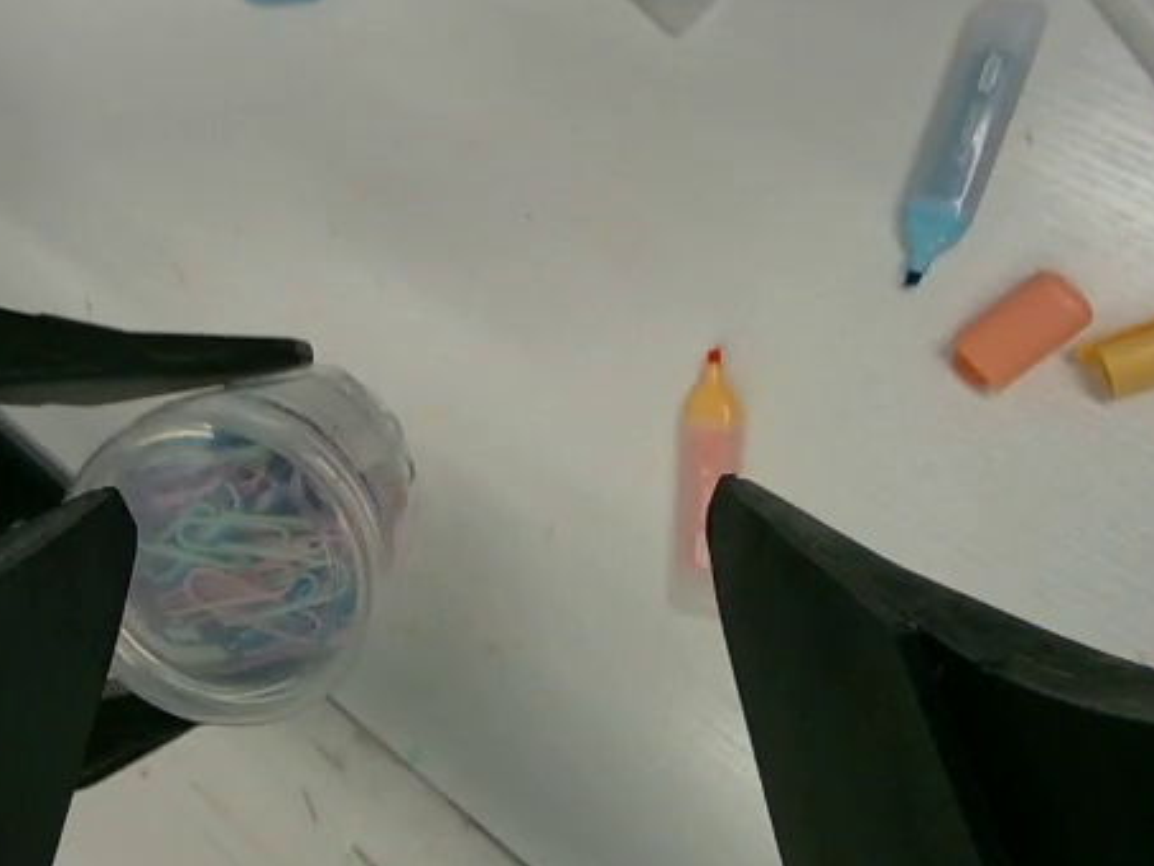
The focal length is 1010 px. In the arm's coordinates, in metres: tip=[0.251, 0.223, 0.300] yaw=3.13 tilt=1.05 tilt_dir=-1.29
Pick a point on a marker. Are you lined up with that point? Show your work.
Marker: at (1142, 21)
Going straight down, the gripper lands at: (755, 482)
Offset right in the image ~ 0.136 m
Offset up in the image ~ 0.152 m
Image right, in the arm's axes = (cos(yaw), sin(yaw)) = (cos(3.13), sin(3.13)) = (-1.000, 0.012)
Image up, in the arm's axes = (-sin(yaw), cos(yaw)) = (-0.012, -1.000)
Move = offset right * image right + offset up * image up = 0.136 * (-1.000, 0.012) + 0.152 * (-0.012, -1.000) = (-0.138, -0.150) m
Target = tip + move = (0.251, 0.223) + (-0.138, -0.150) = (0.113, 0.073) m
Length of the move = sqrt((-0.138)**2 + (-0.150)**2) = 0.204 m
Lined up (within 0.02 m)? 0.204 >= 0.02, so no
